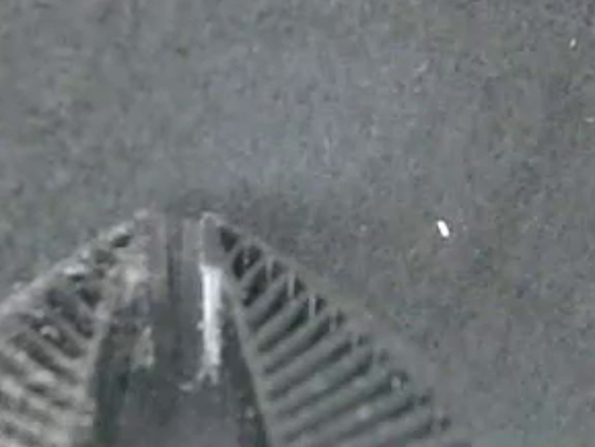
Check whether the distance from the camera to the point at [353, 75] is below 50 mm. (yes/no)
no
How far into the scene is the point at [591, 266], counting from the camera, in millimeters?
about 152 mm
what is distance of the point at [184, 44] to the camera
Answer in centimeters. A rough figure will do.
about 13 cm
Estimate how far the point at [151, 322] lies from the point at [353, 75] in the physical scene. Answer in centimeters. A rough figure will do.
about 5 cm
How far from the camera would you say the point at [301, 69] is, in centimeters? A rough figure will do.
about 13 cm
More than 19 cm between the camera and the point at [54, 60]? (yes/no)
no
